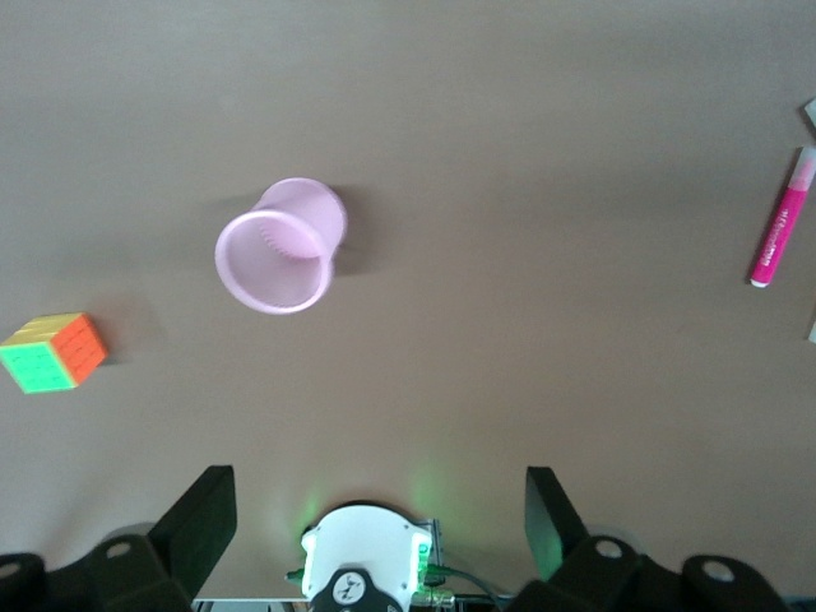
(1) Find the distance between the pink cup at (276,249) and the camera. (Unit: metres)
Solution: 0.487 metres.
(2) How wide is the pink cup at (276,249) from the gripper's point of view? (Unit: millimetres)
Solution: Approximately 87 millimetres.
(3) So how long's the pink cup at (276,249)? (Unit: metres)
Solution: I'd say 0.129 metres.
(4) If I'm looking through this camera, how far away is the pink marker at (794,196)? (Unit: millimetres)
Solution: I'd say 437 millimetres.
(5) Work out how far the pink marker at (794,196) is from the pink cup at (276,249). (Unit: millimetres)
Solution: Roughly 481 millimetres in a straight line.
